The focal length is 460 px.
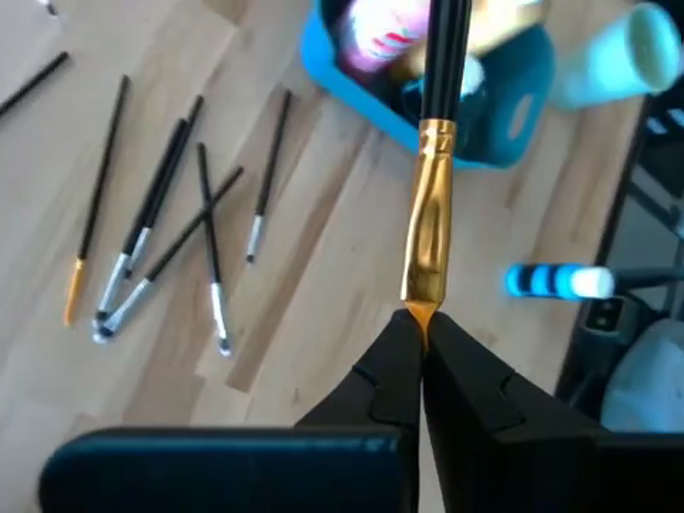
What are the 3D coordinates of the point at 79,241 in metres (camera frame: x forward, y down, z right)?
(0.314, -0.010, -0.172)

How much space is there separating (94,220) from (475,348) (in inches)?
11.91

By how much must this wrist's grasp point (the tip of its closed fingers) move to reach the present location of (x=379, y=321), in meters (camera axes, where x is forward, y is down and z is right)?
(0.296, 0.037, 0.015)

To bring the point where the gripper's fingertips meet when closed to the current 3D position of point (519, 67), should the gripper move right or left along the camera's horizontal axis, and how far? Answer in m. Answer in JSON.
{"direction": "right", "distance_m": 0.144}

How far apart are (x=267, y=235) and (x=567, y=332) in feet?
1.17

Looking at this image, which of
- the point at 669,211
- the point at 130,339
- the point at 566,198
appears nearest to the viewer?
the point at 130,339

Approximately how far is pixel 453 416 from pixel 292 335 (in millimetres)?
307

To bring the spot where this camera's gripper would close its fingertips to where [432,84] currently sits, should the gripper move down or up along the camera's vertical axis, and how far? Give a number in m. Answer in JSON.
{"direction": "up", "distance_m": 0.055}

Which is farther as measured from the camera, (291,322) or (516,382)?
(291,322)

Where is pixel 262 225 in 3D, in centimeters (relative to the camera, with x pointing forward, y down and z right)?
(36.3, -2.4, -6.0)

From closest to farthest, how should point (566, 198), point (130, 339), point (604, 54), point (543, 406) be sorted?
point (543, 406), point (130, 339), point (604, 54), point (566, 198)

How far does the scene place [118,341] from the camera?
0.32 metres

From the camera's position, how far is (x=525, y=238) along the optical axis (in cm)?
47.7

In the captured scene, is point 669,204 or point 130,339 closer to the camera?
point 130,339

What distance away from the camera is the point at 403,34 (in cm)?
29.5

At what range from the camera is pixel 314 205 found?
382mm

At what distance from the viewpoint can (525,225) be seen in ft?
1.56

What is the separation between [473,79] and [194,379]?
0.30 meters

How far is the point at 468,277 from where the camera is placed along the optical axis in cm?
44.5

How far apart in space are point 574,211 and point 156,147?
435mm

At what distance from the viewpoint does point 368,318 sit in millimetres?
400

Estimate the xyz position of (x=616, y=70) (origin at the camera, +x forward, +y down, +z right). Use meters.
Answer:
(0.406, -0.172, 0.253)

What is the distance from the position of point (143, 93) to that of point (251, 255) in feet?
0.44

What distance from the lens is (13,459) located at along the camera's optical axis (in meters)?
0.30

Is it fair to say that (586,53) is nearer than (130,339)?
No

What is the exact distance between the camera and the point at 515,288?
457mm

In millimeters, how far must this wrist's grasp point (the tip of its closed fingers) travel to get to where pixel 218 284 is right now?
261
